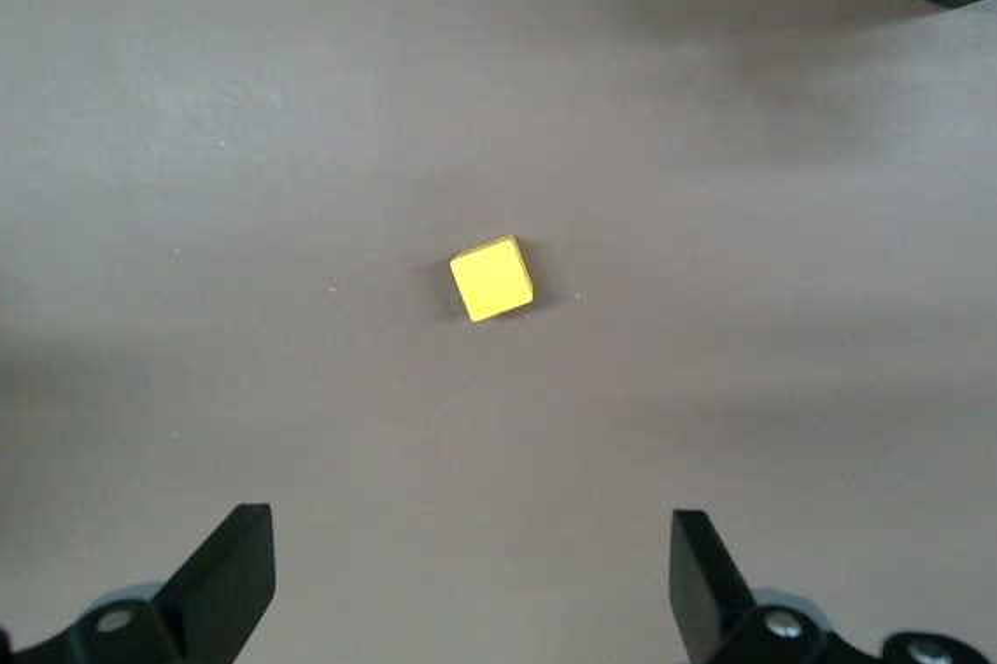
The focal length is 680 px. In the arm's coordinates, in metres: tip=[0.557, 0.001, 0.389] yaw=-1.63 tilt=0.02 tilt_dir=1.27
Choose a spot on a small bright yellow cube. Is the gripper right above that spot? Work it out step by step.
Small bright yellow cube: at (493, 281)
Where the gripper would land: (514, 310)
Gap right in the image ≈ -0.015 m
Gap up in the image ≈ 0.022 m
Image right, in the arm's axes = (cos(yaw), sin(yaw)) = (cos(-1.63), sin(-1.63)) = (-0.059, -0.998)
Image up, in the arm's axes = (-sin(yaw), cos(yaw)) = (0.998, -0.059)
Move = gap right × image right + gap up × image up = -0.015 × (-0.059, -0.998) + 0.022 × (0.998, -0.059) = (0.023, 0.014) m
New position = tip + move = (0.557, 0.001) + (0.023, 0.014) = (0.580, 0.015) m
Length of the move = √(0.023² + 0.014²) = 0.027 m
Lined up (within 0.02 m)? 0.027 ≥ 0.02, so no
